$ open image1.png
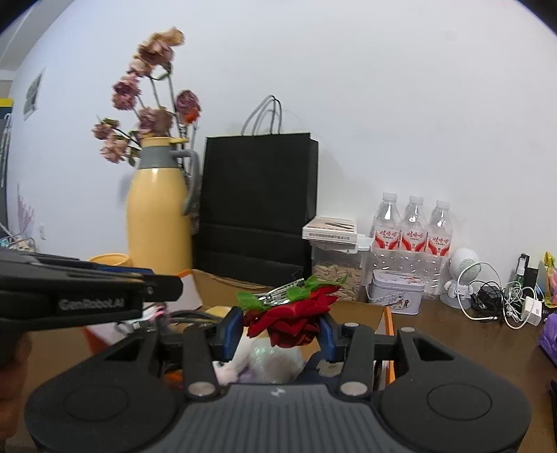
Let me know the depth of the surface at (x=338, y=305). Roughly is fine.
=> Roughly 0.35 metres.
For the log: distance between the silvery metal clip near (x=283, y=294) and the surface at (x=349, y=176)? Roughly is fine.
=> Estimated: 0.49 metres.
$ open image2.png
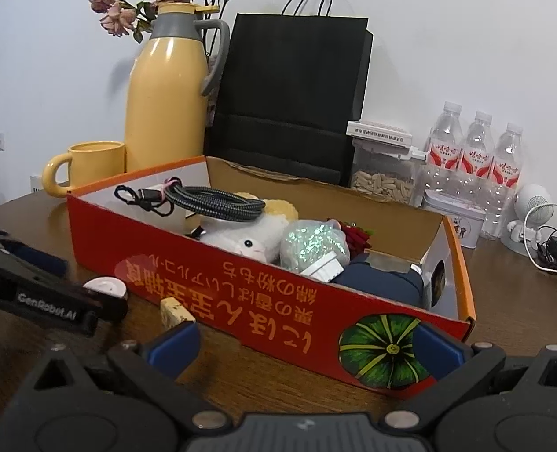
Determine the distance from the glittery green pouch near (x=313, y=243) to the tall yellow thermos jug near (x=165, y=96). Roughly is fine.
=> It comes to 0.34 metres.
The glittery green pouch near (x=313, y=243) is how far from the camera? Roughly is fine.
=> Somewhere near 0.26 metres.
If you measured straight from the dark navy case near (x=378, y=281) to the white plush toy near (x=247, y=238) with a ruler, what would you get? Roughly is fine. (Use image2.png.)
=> Roughly 0.11 metres in a straight line.
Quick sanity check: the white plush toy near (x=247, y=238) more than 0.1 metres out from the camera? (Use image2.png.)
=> yes
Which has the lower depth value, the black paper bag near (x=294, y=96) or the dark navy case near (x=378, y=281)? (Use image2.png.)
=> That's the dark navy case.
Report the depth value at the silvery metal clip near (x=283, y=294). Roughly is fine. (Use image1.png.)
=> Roughly 0.14 metres.
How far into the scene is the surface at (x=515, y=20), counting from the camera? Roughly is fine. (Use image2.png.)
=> Depth: 0.41 metres.
